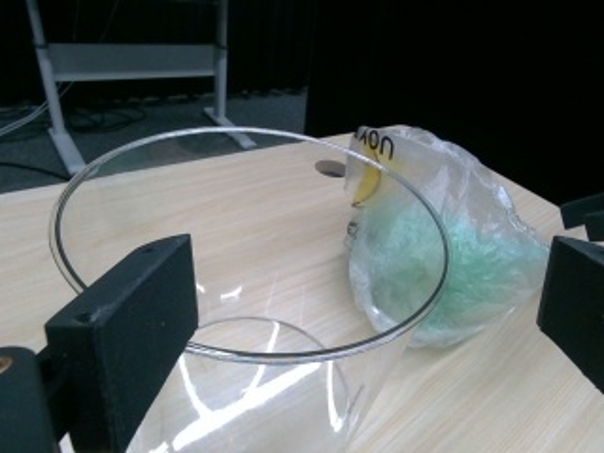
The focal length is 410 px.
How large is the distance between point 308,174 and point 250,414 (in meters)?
0.141

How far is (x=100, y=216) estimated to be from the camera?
0.189 m

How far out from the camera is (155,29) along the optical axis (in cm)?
217.8

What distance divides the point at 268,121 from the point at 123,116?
0.755 meters

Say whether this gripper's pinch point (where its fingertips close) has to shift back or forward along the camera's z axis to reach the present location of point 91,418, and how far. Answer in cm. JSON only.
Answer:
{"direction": "back", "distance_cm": 4.7}

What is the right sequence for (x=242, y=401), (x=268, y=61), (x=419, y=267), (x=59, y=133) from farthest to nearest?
(x=268, y=61) > (x=59, y=133) > (x=419, y=267) > (x=242, y=401)

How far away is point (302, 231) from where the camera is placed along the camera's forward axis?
264mm

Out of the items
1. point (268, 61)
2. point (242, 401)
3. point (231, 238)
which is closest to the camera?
point (242, 401)

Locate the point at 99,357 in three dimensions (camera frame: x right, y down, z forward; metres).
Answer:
(-0.030, 0.019, 0.063)

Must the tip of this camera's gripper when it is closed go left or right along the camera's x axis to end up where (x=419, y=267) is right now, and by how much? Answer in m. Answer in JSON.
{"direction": "right", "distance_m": 0.039}

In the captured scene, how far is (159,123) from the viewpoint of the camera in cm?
215.2

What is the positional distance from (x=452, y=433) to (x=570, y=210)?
0.744 feet

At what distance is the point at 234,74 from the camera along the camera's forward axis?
2.550 meters

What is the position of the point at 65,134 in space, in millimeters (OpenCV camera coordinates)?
(-1009, -392, 1825)

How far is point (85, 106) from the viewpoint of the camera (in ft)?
7.201

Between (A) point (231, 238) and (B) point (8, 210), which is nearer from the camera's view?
(A) point (231, 238)

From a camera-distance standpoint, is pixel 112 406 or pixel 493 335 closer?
pixel 112 406

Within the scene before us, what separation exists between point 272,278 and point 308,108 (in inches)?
57.22

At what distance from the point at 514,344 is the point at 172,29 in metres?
2.368

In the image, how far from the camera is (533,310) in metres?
0.386

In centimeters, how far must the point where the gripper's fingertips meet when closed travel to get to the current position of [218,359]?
5.3

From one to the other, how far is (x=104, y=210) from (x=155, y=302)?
5.08 inches

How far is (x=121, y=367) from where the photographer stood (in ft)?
0.223

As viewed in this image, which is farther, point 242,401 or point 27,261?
point 27,261

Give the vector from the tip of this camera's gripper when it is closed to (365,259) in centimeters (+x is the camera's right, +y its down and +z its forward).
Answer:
(1.9, 1.2, 12.3)

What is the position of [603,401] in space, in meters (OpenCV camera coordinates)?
(0.241, 0.140, 0.308)

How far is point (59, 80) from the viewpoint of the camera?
1.745 meters
